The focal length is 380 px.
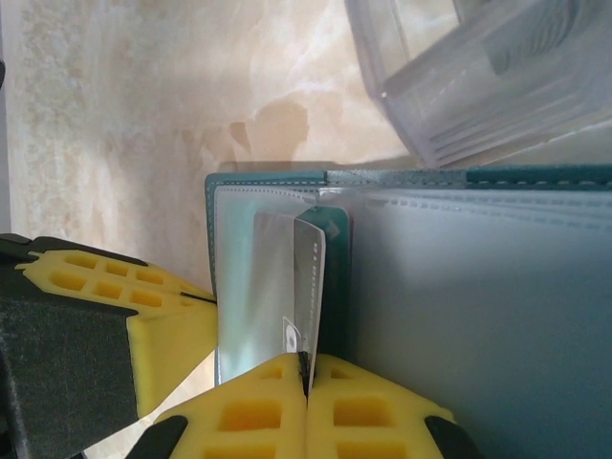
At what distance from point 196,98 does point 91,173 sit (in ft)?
0.472

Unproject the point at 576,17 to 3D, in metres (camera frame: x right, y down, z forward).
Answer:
(0.046, -0.037, 0.064)

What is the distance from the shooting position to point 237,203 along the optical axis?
128 millimetres

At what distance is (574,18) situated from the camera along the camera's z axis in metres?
0.064

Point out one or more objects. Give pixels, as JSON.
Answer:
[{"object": "clear plastic box", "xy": [478, 76]}]

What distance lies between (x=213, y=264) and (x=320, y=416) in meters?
0.089

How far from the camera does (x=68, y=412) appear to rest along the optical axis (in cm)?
10.8

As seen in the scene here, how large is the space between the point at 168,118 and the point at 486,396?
0.535ft

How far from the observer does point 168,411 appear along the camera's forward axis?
6.6 centimetres

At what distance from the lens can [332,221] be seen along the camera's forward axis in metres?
0.097

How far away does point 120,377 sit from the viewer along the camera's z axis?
0.364ft

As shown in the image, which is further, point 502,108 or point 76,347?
point 76,347

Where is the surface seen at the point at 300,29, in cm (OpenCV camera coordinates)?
(-0.2, -6.1, 11.1)

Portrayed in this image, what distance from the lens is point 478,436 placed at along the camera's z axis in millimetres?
75

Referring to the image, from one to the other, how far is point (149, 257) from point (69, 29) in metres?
0.192

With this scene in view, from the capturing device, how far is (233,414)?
0.228 feet

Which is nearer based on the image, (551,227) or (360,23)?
(551,227)

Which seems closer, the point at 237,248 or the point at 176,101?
the point at 237,248
